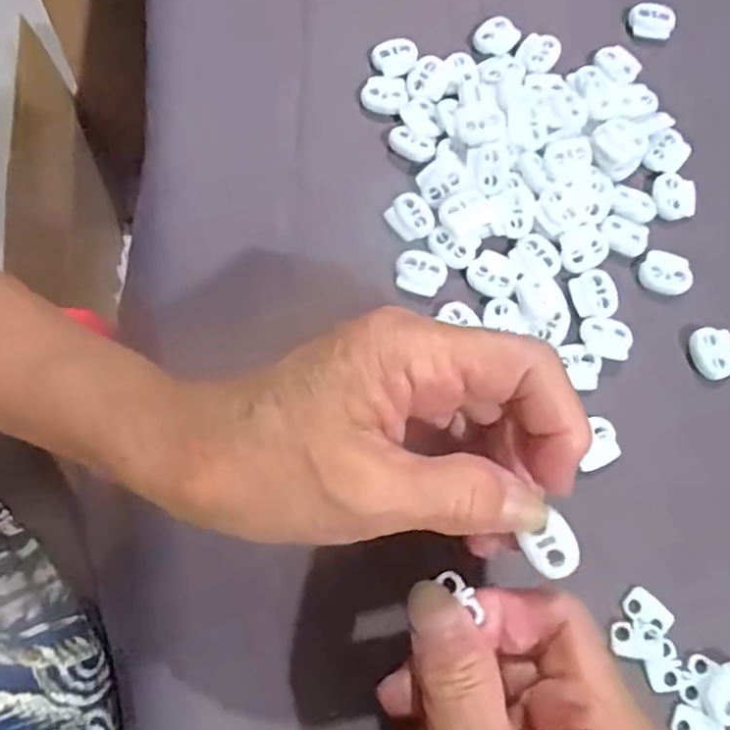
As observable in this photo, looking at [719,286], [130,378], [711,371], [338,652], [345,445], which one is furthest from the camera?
[719,286]

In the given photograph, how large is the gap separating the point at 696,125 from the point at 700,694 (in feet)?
1.815

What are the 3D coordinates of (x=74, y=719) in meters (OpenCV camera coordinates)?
(-0.125, 0.152, 0.279)

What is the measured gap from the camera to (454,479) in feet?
0.577

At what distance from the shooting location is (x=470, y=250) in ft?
0.943

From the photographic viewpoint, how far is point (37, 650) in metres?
0.279

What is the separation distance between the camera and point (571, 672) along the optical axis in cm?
19.0

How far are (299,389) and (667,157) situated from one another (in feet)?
0.735

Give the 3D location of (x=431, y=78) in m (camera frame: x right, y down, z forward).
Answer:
(0.032, -0.137, 0.309)

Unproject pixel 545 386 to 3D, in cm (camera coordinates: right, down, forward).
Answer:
(5.0, 0.6, 18.1)

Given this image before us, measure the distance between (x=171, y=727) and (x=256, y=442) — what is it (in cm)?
16.6

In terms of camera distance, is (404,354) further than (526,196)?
No

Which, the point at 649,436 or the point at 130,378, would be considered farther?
the point at 649,436

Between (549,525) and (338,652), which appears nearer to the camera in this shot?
(549,525)

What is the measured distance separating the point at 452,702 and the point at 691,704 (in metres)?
0.119

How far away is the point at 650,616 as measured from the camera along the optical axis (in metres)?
0.252

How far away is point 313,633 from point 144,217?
0.709ft

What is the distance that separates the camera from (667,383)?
0.722m

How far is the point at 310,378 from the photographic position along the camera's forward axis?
18.1cm

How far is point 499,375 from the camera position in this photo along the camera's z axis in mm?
182

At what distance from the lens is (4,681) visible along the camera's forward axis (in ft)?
0.858

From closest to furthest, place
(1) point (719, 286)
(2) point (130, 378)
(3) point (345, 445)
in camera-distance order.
1. (3) point (345, 445)
2. (2) point (130, 378)
3. (1) point (719, 286)
